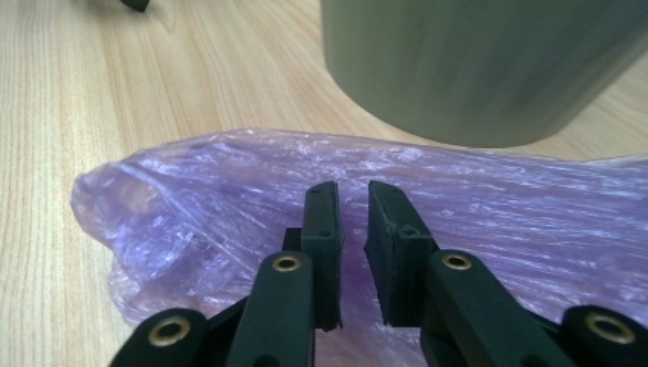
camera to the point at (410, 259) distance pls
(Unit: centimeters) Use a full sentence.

Looking through the camera, the point at (410, 259) is about 7.3 cm away.

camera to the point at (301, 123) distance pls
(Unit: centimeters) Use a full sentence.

Looking through the camera, the point at (301, 123) is about 17.2 cm away.

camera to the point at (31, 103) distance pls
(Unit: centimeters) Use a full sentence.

Looking through the camera, the point at (31, 103) is about 17.5 cm away.

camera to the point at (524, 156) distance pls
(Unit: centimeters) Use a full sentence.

Looking through the camera, the point at (524, 156) is about 16.4 cm away.

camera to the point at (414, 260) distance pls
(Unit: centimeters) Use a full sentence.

Looking through the camera, the point at (414, 260) is about 7.3 cm away.

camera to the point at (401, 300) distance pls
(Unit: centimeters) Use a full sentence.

Looking through the camera, the point at (401, 300) is about 7.5 cm away.

